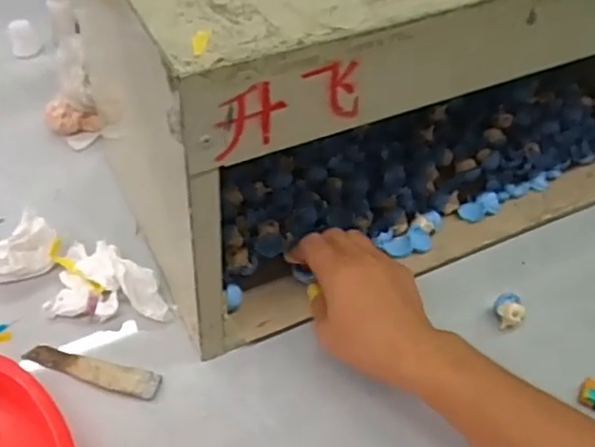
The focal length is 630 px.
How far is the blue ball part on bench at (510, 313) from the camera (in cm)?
56.3
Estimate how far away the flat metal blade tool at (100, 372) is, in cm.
52.2
